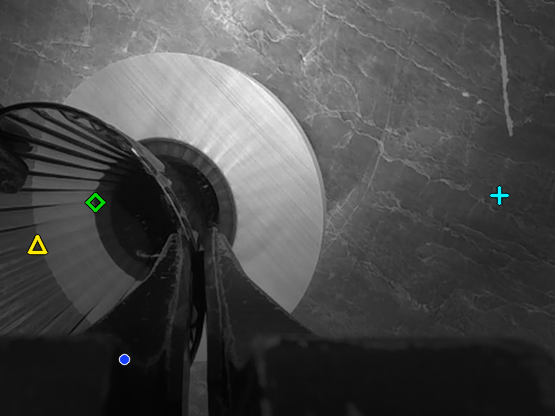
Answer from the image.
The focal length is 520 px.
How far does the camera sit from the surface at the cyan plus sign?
Roughly 261 mm.
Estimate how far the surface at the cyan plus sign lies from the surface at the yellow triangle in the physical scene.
Around 210 mm, point to point.
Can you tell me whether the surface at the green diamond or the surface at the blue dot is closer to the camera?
The surface at the blue dot sits closer.
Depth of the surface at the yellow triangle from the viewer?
175 mm, roughly.
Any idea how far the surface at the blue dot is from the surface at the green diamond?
roughly 158 mm
